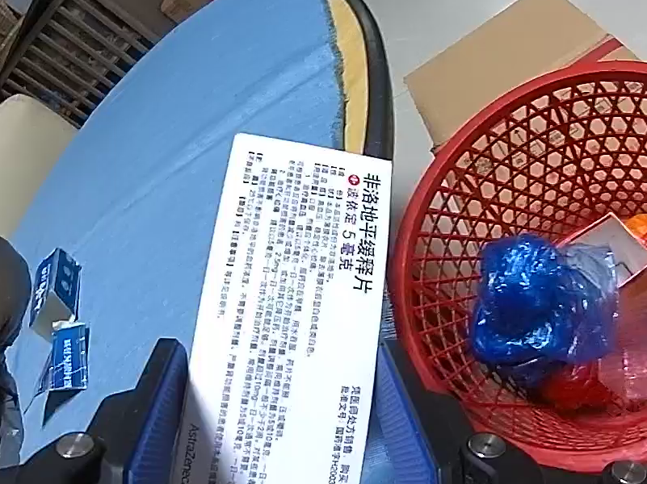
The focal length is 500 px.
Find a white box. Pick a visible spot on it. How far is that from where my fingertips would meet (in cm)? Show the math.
Where the fingertips would meet: at (276, 355), depth ≈ 12.9 cm
White box: at (267, 456), depth ≈ 10.2 cm
Ahead = object depth - fingertip depth = 10.2 - 12.9 = -2.7 cm
Right of the fingertips ≈ -0.2 cm
Down from the fingertips ≈ 1.7 cm
Straight-line distance = √(ahead² + right² + down²) = √((-2.7)² + (-0.2)² + 1.7²) = 3.2 cm
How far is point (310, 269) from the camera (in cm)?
11.8
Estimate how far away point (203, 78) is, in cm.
59.7
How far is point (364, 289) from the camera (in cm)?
11.7
